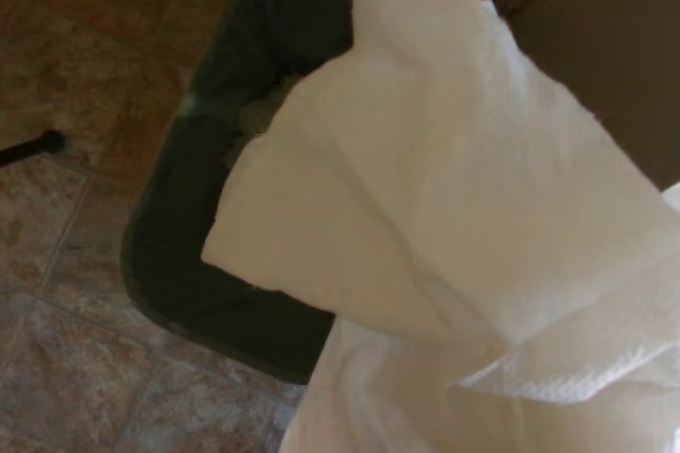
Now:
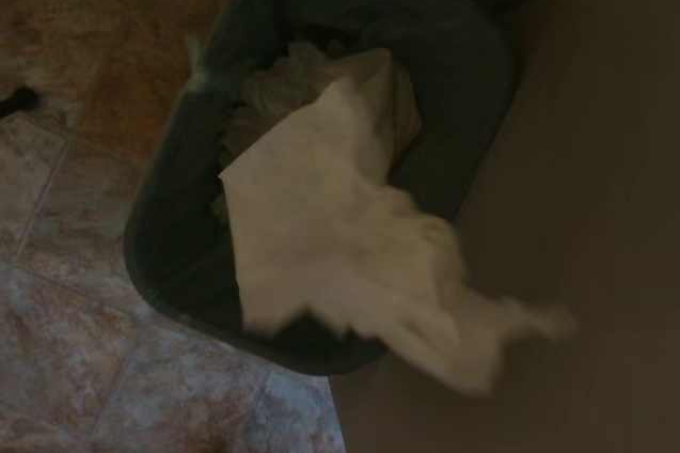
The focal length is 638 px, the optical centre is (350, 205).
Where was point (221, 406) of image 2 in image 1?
[231, 438]
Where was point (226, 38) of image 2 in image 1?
[215, 66]
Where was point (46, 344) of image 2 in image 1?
[65, 374]
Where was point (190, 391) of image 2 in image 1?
[201, 422]
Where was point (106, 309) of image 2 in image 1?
[121, 339]
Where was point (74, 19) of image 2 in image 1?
[97, 68]
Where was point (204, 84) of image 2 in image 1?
[194, 109]
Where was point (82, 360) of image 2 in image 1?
[99, 390]
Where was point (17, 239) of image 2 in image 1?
[41, 273]
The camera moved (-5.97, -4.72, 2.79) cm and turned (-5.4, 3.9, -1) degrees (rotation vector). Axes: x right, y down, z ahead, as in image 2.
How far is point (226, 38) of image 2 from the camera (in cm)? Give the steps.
Match in image 1: (215, 66)
Lens distortion: small
Corrected for the turn = (215, 66) rotated by (5.4, -3.9, 1) degrees = (168, -4)
Shift in x = 168 - 226 = -58 px
Pixels from centre = 168 - 350 = -182 px
Depth = (focal length * move right - pixels from centre * move ahead) / shift = (638 * (-5.97) - (-182) * 2.79) / (-58) = (-3808.86 - (-507.78)) / (-58) = -3301.08 / (-58) = 56.9 cm
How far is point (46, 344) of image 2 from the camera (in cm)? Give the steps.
Match in image 1: (65, 374)
Lens distortion: small
Corrected for the turn = (65, 374) rotated by (5.4, -3.9, 1) degrees = (15, 310)
Shift in y = 310 - 344 = -34 px
Pixels from centre = 310 - 205 = 105 px
Depth = (focal length * move down - pixels from centre * move ahead) / shift = (638 * (-4.72) - 105 * 2.79) / (-34) = (-3011.36 - 292.95) / (-34) = -3304.31 / (-34) = 97.2 cm
